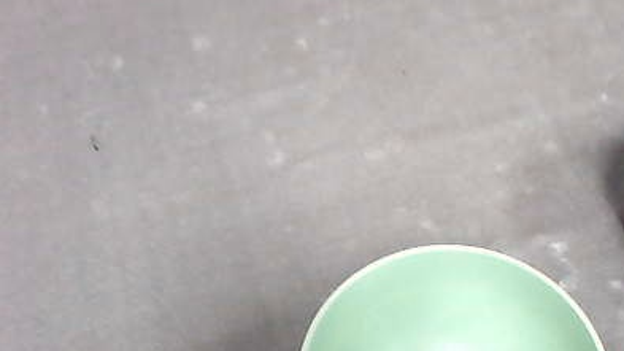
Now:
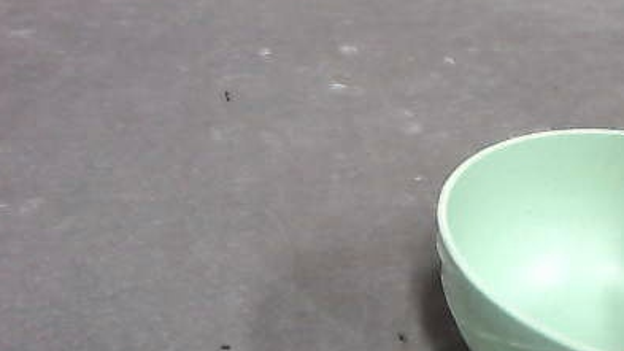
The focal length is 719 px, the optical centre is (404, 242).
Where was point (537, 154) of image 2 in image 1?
[373, 279]
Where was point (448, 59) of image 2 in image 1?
[301, 42]
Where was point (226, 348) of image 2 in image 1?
out of view
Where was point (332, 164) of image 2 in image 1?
[210, 225]
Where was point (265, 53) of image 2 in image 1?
[119, 64]
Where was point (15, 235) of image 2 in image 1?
out of view
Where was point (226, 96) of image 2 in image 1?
[93, 143]
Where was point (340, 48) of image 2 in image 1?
[192, 42]
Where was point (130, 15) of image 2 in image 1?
out of view
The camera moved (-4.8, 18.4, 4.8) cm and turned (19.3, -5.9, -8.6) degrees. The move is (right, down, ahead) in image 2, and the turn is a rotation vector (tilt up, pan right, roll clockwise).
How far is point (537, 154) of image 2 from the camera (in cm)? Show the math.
Same point in image 1: (373, 279)
Lens distortion: small
Corrected for the turn = (373, 279) rotated by (-19.3, 5.9, 8.6) degrees = (423, 536)
Shift in y = 536 − 154 = 382 px
Pixels from centre = 536 − 242 = 294 px
Depth = (focal length × move down − pixels from centre × move ahead) / shift = (719 × 18.4 − 294 × 4.8) / 382 = (13229.6 − 1411.2) / 382 = 11818.4 / 382 = 30.9 cm
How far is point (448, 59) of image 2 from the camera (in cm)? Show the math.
Same point in image 1: (301, 42)
Lens distortion: small
Corrected for the turn = (301, 42) rotated by (-19.3, 5.9, 8.6) degrees = (390, 282)
Shift in y = 282 − 59 = 223 px
Pixels from centre = 282 − 242 = 40 px
Depth = (focal length × move down − pixels from centre × move ahead) / shift = (719 × 18.4 − 40 × 4.8) / 223 = (13229.6 − 192) / 223 = 13037.6 / 223 = 58.5 cm
